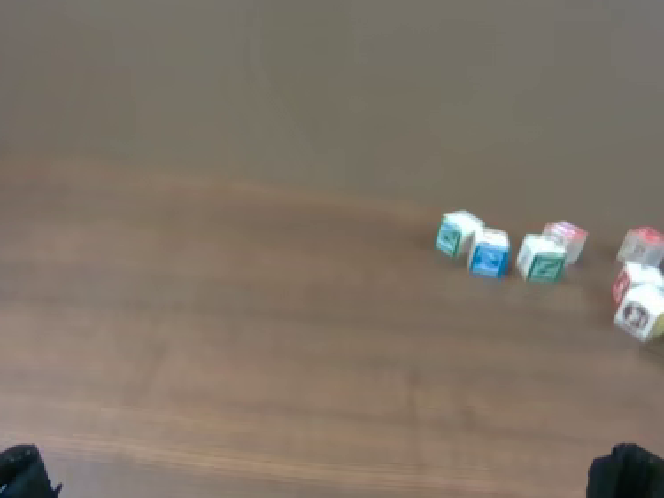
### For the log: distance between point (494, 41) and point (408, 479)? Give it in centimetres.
They're about 42.1 centimetres apart.

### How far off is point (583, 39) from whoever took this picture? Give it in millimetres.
Close to 552 millimetres.

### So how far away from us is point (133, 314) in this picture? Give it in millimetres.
Roughly 400 millimetres from the viewpoint.

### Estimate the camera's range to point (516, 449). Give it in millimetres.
Somewhere near 338 millimetres.

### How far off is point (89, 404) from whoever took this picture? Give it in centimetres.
Close to 32.3 centimetres.

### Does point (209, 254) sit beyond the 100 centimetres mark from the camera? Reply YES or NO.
NO.

